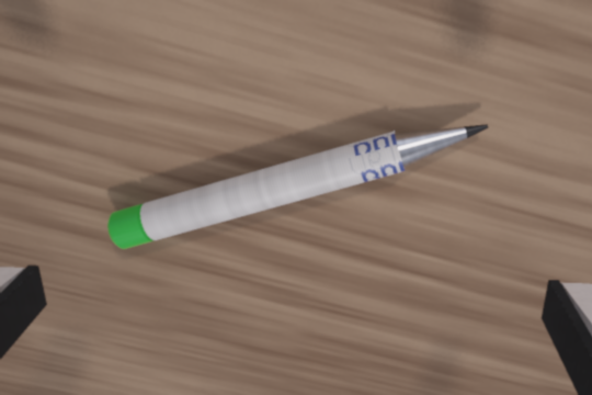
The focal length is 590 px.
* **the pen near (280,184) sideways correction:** Left by 0.007 m.
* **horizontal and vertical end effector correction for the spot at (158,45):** Left by 0.036 m, up by 0.036 m.
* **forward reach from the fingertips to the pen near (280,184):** 0.041 m.
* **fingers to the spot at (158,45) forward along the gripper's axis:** 0.050 m.
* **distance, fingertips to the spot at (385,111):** 0.058 m.
